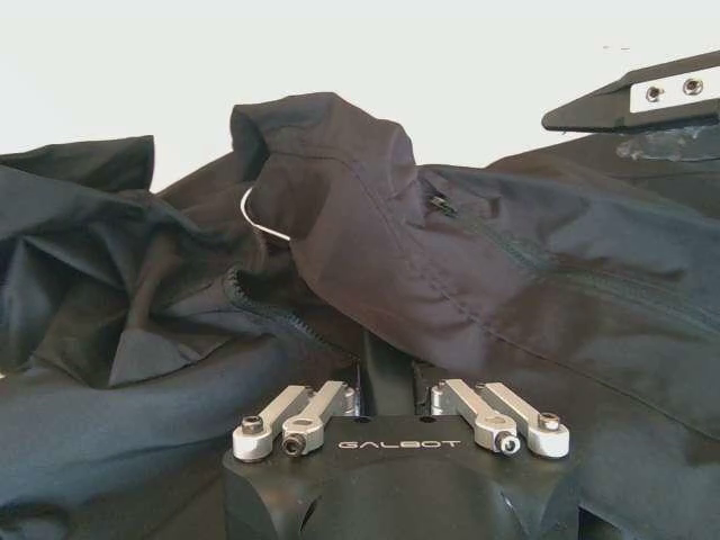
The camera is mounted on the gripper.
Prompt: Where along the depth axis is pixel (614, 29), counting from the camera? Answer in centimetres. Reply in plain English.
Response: Along the camera's viewing axis, pixel (614, 29) is 66.0 centimetres out.

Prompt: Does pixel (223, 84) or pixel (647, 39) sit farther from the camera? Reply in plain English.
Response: Comparing how far pixel (223, 84) and pixel (647, 39) are from the camera, the farther is pixel (647, 39).

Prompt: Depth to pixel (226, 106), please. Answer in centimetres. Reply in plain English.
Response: The image puts pixel (226, 106) at a depth of 51.0 centimetres.

